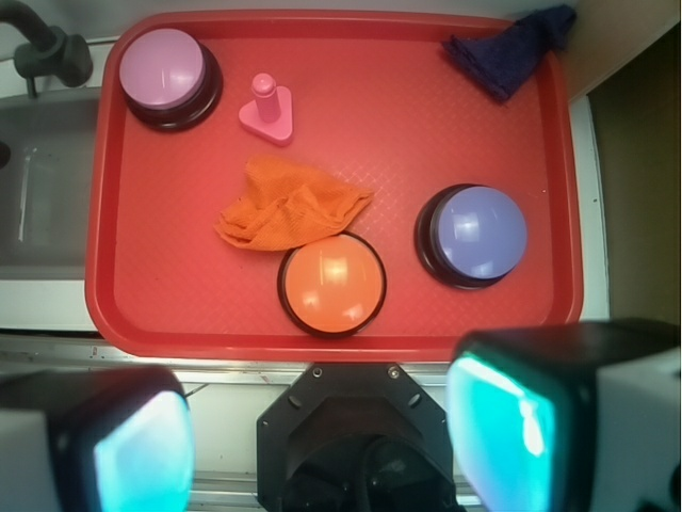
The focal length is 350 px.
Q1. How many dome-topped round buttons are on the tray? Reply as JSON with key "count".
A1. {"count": 3}

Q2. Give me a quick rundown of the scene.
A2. A red tray sits on a white surface next to a grey sink with a dark faucet, holding some round dome-topped buttons, a pink triangular piece with a peg, and orange and dark blue cloths. Part of the gripper is visible along the bottom edge, with two blurry fingers that look lit up in cyan.

Q3. What's the distance between the orange cloth @ <289, 209> and point <77, 105>? No need to be exact. Use a full sentence.
A3. Between the orange cloth @ <289, 209> and point <77, 105>, the distance is 23 cm.

Q4. Verify: point <442, 133> has smaller depth from the camera than the orange cloth @ <289, 209>.
A4. No

Q5. What's the depth of point <350, 58> in this frame? No need to be exact. Tell me briefly.
A5. Point <350, 58> is at a depth of 30 cm.

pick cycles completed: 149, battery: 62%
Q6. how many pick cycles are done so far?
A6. 149 pick cycles

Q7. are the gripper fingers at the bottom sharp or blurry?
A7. Blurry, out of focus

Q8. please estimate depth for point <571, 128>
No need to be exact. Tell me briefly.
A8. From the lens, point <571, 128> is about 31 cm away.

